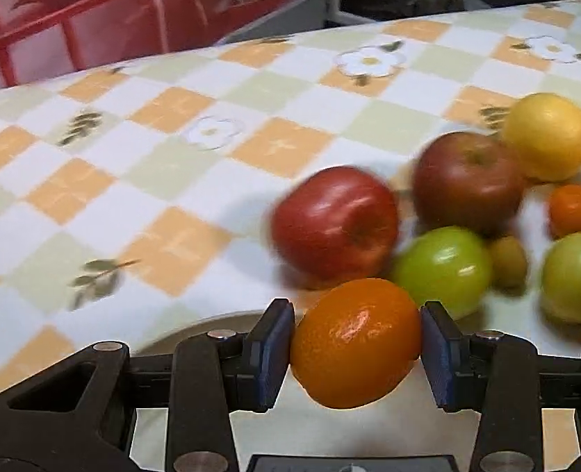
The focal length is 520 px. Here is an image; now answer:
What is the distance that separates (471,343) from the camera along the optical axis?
0.384ft

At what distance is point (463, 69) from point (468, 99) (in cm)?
4.9

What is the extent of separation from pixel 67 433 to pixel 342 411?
0.572ft

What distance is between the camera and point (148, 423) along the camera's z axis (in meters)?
0.226

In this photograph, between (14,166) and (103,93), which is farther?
(103,93)

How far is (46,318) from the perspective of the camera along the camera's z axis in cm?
28.2

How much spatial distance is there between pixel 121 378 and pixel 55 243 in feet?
0.851

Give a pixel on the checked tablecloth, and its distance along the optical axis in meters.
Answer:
(122, 171), 0.362 meters

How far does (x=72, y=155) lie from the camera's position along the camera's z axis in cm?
38.4

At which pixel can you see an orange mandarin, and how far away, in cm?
[355,350], 14.0 cm

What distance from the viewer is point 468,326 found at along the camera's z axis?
9.96 inches

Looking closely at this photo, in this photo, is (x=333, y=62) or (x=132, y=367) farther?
(x=333, y=62)

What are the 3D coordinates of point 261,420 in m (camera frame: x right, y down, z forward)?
(-0.014, 0.084, 0.226)

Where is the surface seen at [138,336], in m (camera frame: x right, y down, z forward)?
(-0.082, 0.054, 0.269)

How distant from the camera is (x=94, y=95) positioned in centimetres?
44.4

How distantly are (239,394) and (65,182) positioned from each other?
0.306 metres

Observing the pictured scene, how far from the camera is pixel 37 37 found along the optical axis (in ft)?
2.406

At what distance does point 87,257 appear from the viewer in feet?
1.019

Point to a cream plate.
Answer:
(196, 331)
